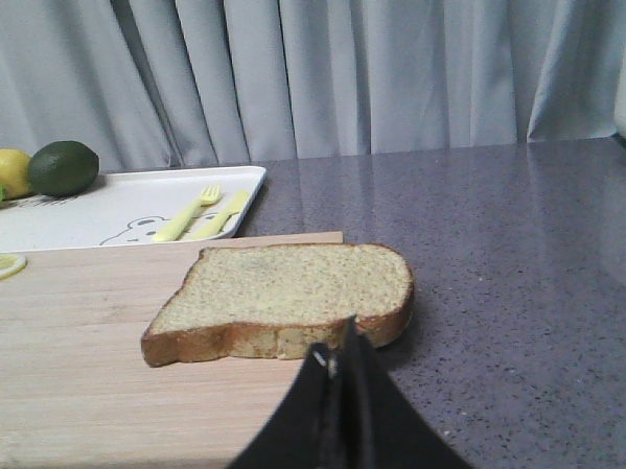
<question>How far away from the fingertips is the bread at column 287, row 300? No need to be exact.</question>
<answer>The distance separating the bread at column 287, row 300 from the fingertips is 0.17 m.</answer>
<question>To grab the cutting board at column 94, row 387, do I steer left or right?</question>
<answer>The cutting board at column 94, row 387 lies to the gripper's left.</answer>
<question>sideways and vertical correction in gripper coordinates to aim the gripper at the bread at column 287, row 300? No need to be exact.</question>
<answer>The sideways and vertical offset from the gripper's axis to the bread at column 287, row 300 is 0.03 m to the left and 0.06 m down.</answer>
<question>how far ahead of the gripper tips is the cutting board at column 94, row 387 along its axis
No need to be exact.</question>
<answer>For the fingertips to be even with the cutting board at column 94, row 387, the arm must advance 0.11 m.</answer>
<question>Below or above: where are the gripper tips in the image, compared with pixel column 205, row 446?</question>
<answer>In the image, the gripper tips are above pixel column 205, row 446.</answer>
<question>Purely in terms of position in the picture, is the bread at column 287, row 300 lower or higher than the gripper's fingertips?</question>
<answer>The bread at column 287, row 300 is higher in the picture.</answer>
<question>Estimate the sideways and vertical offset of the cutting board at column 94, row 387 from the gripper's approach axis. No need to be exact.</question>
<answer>To line the gripper up with the cutting board at column 94, row 387 in its own frame, it should move 0.12 m to the left and 0.09 m down.</answer>
